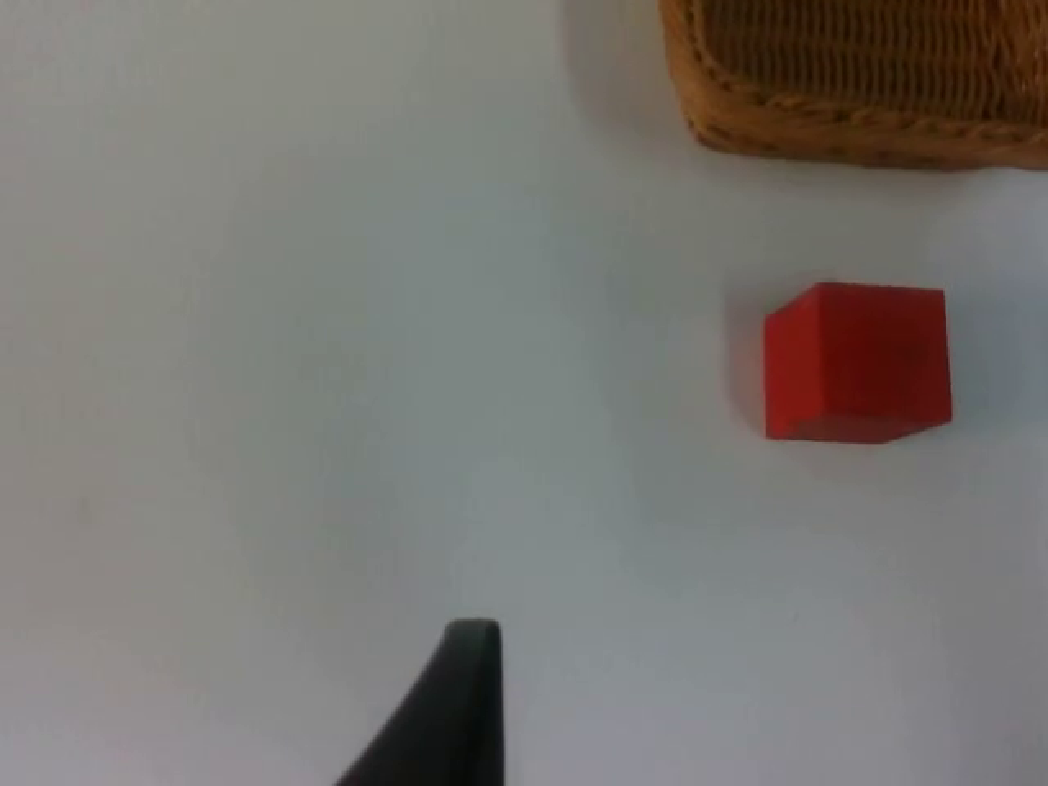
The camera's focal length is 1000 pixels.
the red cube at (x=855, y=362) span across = 6.7 cm
